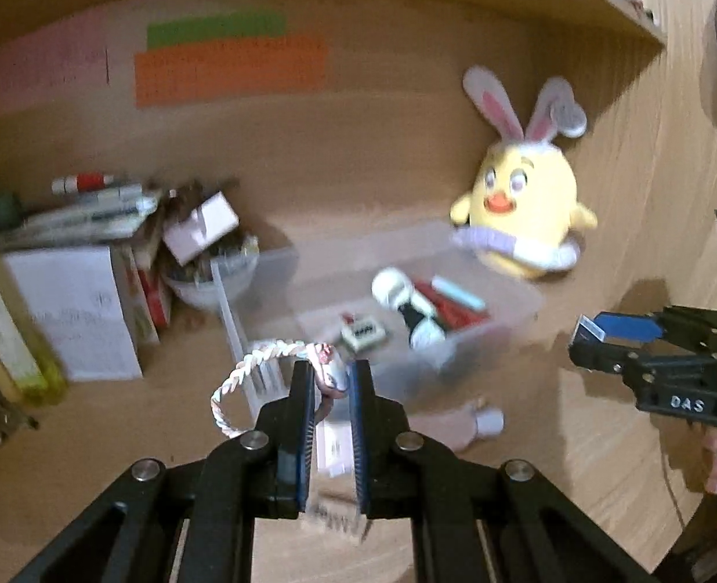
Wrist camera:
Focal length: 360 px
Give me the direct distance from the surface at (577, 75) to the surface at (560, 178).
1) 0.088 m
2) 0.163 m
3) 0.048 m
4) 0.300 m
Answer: 2
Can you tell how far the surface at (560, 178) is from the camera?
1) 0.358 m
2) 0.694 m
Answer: 1
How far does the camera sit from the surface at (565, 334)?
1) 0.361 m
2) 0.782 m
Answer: 1
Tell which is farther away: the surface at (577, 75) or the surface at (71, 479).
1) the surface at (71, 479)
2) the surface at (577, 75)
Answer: 2
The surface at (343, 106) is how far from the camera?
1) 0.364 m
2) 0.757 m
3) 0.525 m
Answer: 1
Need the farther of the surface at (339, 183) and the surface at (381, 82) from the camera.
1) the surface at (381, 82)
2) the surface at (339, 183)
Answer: 2
